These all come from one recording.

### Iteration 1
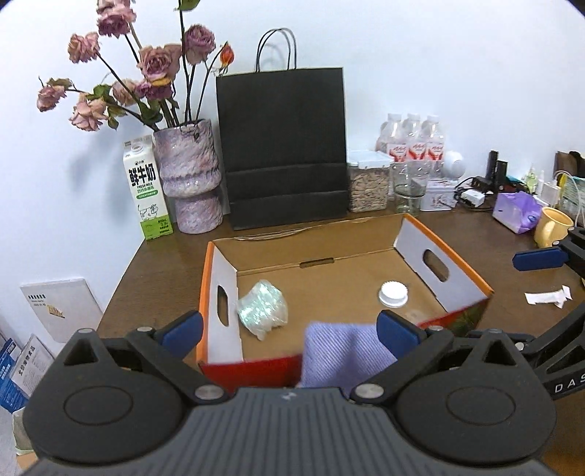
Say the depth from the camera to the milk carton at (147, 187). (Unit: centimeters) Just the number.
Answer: 53.9

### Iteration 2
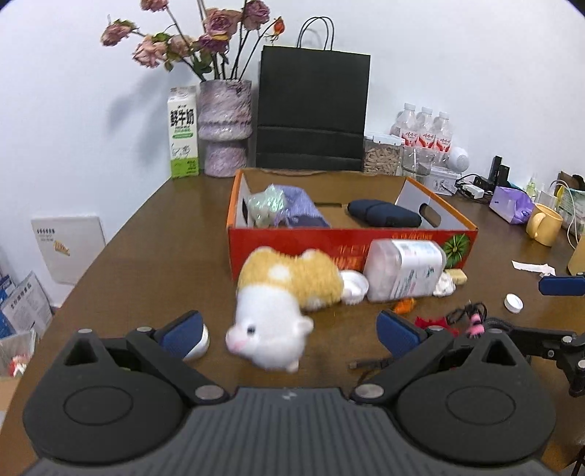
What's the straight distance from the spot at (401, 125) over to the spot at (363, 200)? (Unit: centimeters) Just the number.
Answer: 36.2
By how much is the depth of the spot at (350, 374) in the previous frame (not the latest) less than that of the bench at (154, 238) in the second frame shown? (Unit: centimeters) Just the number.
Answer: 20.5

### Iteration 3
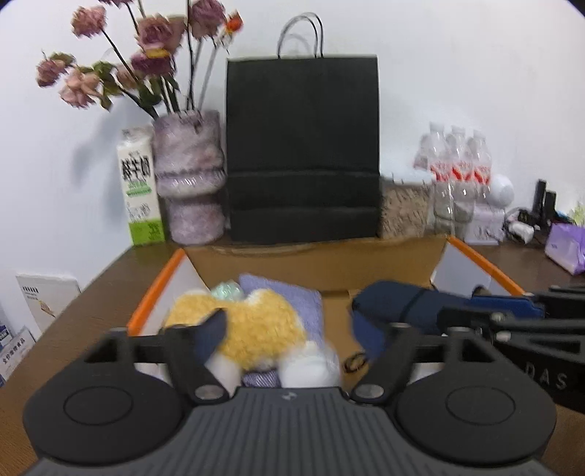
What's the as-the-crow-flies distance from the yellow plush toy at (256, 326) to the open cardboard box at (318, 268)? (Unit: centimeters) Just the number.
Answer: 15.3
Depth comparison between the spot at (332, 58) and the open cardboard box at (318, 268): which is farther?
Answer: spot at (332, 58)
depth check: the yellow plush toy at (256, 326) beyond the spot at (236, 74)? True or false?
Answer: false

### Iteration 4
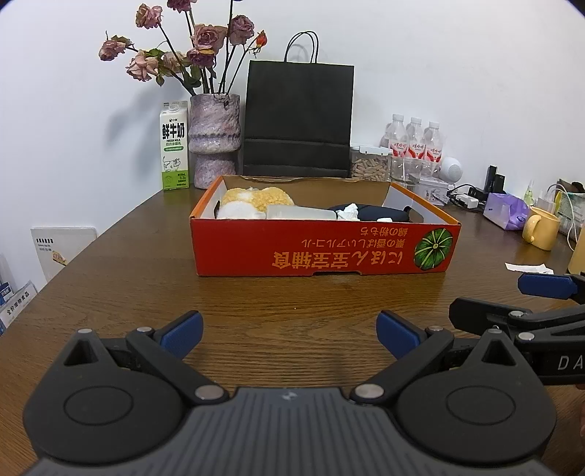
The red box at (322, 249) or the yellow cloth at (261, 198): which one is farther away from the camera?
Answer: yellow cloth
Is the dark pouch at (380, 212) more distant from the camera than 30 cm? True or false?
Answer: true
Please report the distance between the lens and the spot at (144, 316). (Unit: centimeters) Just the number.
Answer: 23.5
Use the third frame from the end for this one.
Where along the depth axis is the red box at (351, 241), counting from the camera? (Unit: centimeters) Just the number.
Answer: 29.4
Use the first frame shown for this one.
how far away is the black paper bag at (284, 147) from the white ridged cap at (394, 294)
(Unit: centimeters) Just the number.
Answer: 35.4
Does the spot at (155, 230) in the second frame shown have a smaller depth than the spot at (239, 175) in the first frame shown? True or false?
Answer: true
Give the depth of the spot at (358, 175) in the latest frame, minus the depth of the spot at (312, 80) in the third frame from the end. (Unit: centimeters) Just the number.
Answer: 11.8
